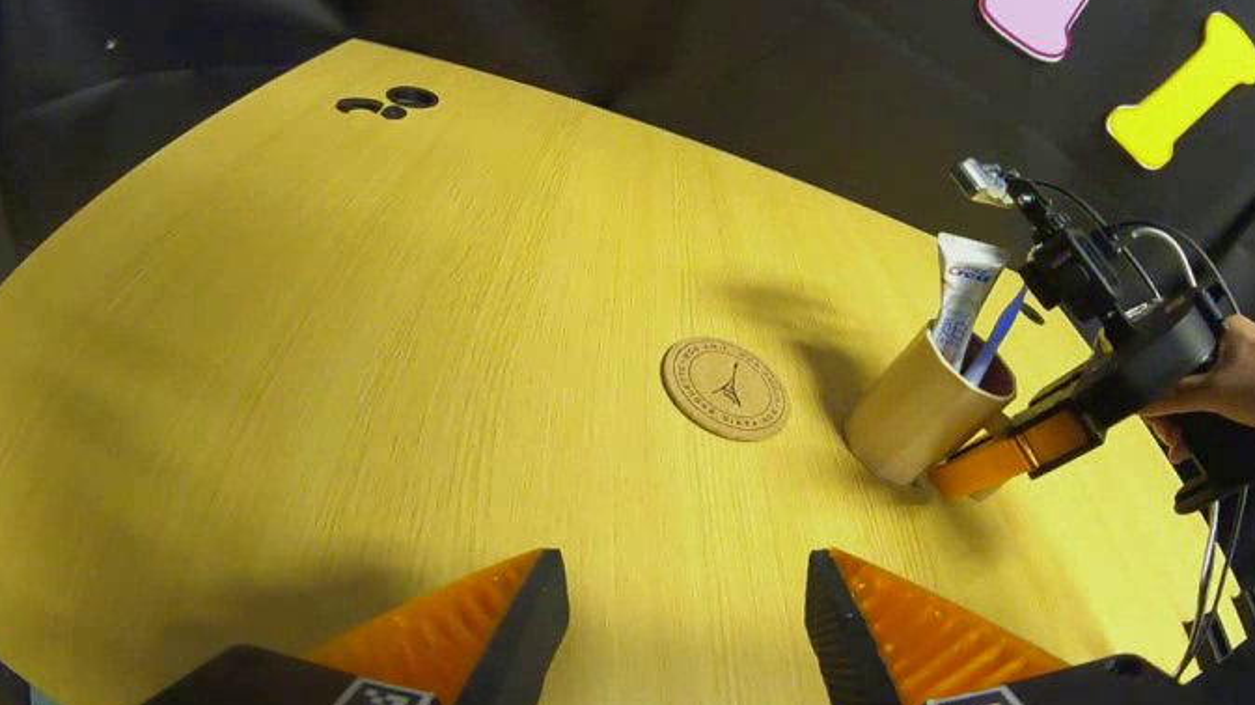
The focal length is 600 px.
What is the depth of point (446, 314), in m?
0.323
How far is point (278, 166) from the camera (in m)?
0.347
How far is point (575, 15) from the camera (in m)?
0.553
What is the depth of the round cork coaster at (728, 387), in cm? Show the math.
Actual size ~ 9.2 cm
Opposite edges: (663, 358), (786, 420)
Size in the image = sqrt((786 - 663)**2 + (420 - 358)**2) = 138 px
Depth = focal length * actual size / size in the image = 600 * 9.2 / 138 = 40.0 cm
